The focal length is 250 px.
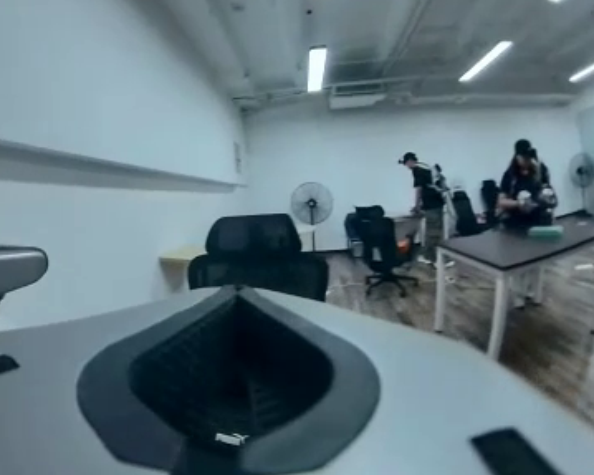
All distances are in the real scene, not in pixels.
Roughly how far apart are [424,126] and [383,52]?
171.7 cm

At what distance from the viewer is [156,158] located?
66.64 inches

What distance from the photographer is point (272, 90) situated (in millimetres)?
3790

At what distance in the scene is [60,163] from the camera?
0.931m

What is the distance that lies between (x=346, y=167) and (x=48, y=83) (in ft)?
14.713

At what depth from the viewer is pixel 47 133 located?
2.396ft

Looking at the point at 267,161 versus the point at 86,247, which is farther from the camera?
the point at 267,161

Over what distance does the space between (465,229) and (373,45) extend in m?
3.313

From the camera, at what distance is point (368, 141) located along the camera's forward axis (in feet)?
14.751

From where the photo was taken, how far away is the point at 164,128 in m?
1.781

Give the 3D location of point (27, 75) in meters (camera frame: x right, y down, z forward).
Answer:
(-1.182, -0.657, 0.540)

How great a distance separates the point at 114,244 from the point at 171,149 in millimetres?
986

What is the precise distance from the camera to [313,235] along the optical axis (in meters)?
4.731

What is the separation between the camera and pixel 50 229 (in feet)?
2.991

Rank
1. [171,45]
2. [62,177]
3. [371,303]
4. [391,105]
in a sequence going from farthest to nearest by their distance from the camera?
[391,105], [371,303], [171,45], [62,177]

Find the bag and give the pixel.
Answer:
[225, 401]

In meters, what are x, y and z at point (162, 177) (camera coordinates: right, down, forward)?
(-1.189, -0.498, 1.977)

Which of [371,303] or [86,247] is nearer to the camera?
[86,247]
